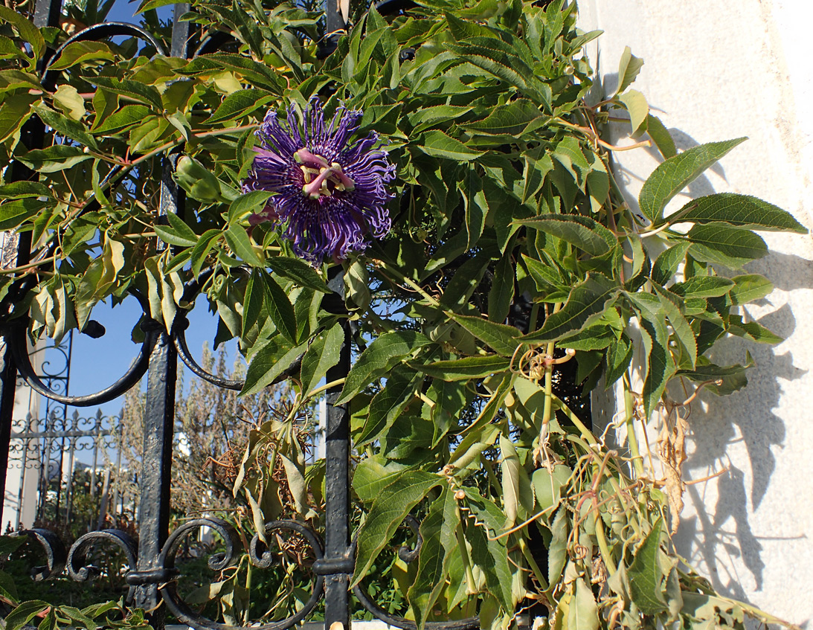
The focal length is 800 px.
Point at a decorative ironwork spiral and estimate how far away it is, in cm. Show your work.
Location: (88, 542)
Edges: (68, 564), (132, 539)
Size in pixels = √((132 - 68)² + (564 - 539)²) = 69 px
True size ≈ 5.3 cm
Depth = focal length × true size / size in pixels = 800 × 5.3 / 69 = 61.4 cm
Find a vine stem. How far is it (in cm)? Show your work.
Location: (547, 390)
Edges: (542, 449), (556, 303)
Size in pixels = √((556 - 542)² + (449 - 303)²) = 147 px
True size ≈ 9.1 cm
Depth = focal length × true size / size in pixels = 800 × 9.1 / 147 = 49.5 cm
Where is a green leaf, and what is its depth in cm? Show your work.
Location: (738, 212)
Edges: (666, 217), (806, 228)
Size in pixels = √((806 - 666)² + (228 - 217)²) = 140 px
True size ≈ 8.2 cm
Depth = focal length × true size / size in pixels = 800 × 8.2 / 140 = 46.9 cm
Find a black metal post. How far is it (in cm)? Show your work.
Location: (155, 474)
Edges: (153, 625), (165, 332)
Size in pixels = √((165 - 153)² + (625 - 332)²) = 293 px
True size ≈ 22.8 cm
Depth = focal length × true size / size in pixels = 800 × 22.8 / 293 = 62.3 cm
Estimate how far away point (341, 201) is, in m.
0.517
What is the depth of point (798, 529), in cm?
45.7
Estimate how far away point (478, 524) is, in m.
0.498
